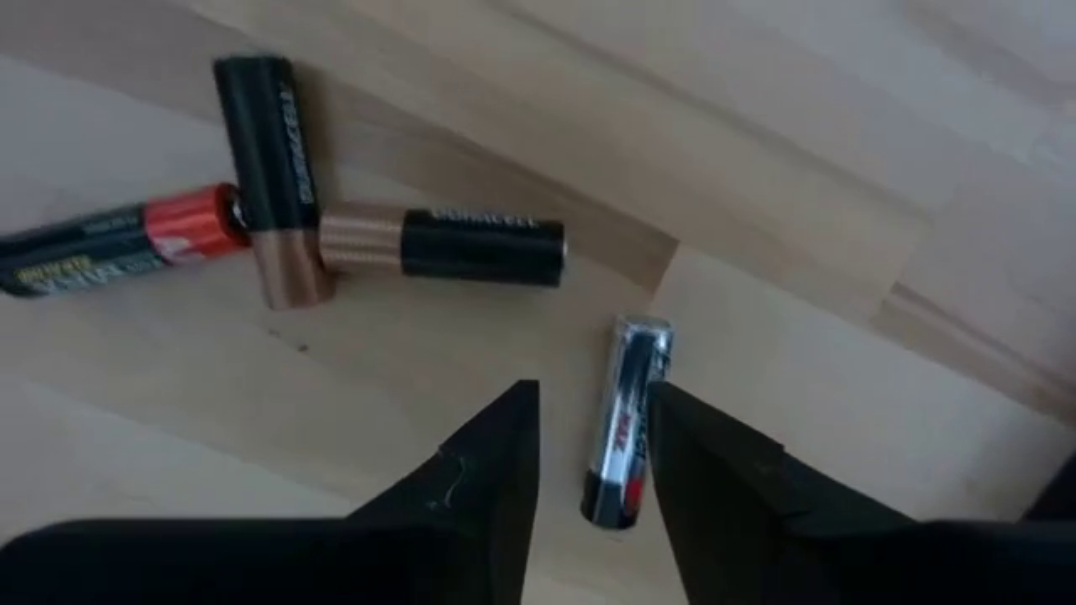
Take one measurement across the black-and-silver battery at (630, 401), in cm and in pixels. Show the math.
Real span ≈ 4.9 cm
Opposite edges: (606, 528), (647, 319)
Span in pixels = √((647 − 606)² + (528 − 319)²) = 213 px
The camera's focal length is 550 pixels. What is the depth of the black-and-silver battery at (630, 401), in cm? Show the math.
Depth = focal length × real span ÷ span in pixels = 550 × 4.9 ÷ 213 = 12.7 cm
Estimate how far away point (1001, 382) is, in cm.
12.6
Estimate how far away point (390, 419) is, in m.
0.129
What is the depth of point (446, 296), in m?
0.121
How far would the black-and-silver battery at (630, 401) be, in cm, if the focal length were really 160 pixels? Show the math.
Depth = focal length × real span ÷ span in pixels = 160 × 4.9 ÷ 213 = 3.7 cm
